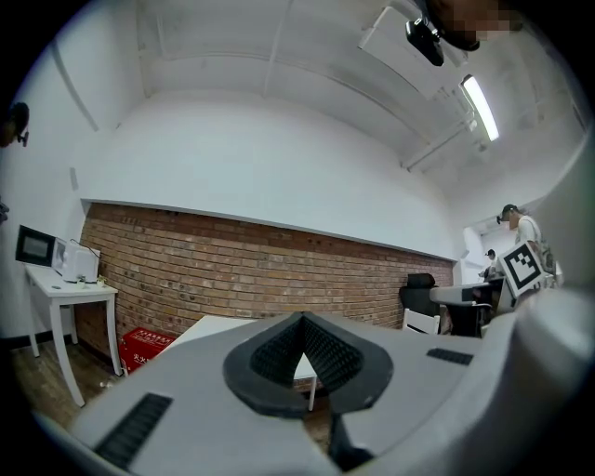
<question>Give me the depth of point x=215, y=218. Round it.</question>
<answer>approx. 94 centimeters</answer>
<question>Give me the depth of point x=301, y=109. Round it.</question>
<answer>approx. 133 centimeters</answer>
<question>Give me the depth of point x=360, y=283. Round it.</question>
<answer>approx. 117 centimeters</answer>
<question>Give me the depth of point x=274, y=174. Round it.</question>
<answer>approx. 100 centimeters</answer>
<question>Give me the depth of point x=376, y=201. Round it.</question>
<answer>approx. 129 centimeters</answer>
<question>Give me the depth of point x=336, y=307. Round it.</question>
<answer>approx. 105 centimeters</answer>
